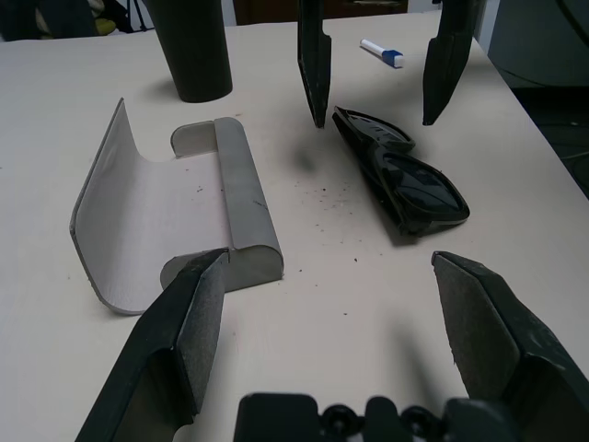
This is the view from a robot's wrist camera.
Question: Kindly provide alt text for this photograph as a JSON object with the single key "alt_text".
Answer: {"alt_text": "Black sunglasses, an open grey case, a black cylindrical container and a white and blue marker on a pale table, with dark gripper parts in view."}

Question: How much distance separates the camera from point column 469, row 419? A rough figure will do.
Answer: approximately 55mm

Question: Let me know the depth of the white pen @ column 382, row 52. A rough figure will do.
Answer: approximately 432mm

Question: In terms of depth, which comes first from the camera: point column 310, row 206 or point column 429, row 251?
Answer: point column 429, row 251

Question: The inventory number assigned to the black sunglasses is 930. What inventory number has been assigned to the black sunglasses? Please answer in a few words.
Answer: Inventory number 930

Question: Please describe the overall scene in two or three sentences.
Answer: A pair of black sunglasses, an open grey case-like object, a black cylindrical container and a white marker with a blue end are set out on a pale tabletop. Small dark specks are scattered across the surface. Dark gripper parts extend into view from the upper and lower edges of the image.

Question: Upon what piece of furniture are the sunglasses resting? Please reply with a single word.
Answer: Table

